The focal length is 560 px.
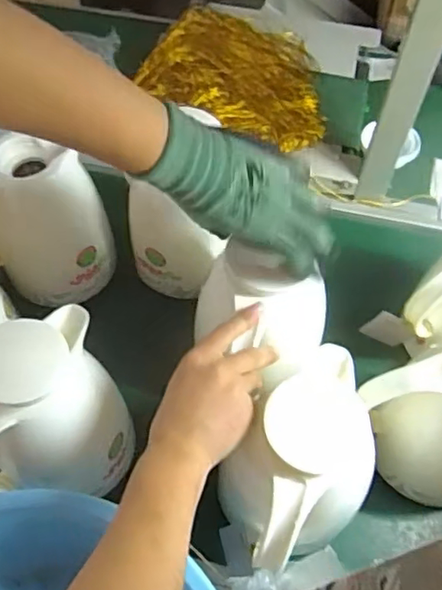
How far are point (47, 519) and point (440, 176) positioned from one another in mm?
712

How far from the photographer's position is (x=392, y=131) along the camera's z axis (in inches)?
29.27

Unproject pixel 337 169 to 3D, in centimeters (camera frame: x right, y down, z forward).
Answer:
(16.3, -17.5, 81.9)

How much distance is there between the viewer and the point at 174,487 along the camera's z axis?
1.247 feet

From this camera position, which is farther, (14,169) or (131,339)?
(131,339)

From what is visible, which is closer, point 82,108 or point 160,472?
point 82,108

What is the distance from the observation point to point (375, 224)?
2.716ft

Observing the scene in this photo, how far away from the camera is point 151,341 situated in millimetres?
727

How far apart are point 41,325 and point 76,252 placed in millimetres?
201

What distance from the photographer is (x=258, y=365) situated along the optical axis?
1.639 ft

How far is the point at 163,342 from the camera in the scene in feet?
2.380

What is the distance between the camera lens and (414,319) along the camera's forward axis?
0.620 m

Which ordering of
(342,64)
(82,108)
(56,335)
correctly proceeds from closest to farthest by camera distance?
(82,108)
(56,335)
(342,64)

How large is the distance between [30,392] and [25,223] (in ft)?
0.809

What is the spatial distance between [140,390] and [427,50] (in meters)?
0.503

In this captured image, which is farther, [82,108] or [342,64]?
[342,64]

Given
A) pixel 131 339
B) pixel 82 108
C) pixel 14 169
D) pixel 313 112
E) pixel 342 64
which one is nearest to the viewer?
pixel 82 108

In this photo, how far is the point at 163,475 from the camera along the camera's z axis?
1.275 feet

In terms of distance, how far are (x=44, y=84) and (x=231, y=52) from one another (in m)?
0.657

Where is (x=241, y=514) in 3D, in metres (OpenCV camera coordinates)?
(0.020, 0.213, 0.531)

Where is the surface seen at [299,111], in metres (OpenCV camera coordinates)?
(0.111, -0.261, 0.843)

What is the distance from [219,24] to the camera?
0.961 m

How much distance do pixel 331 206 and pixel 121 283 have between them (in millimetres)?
324
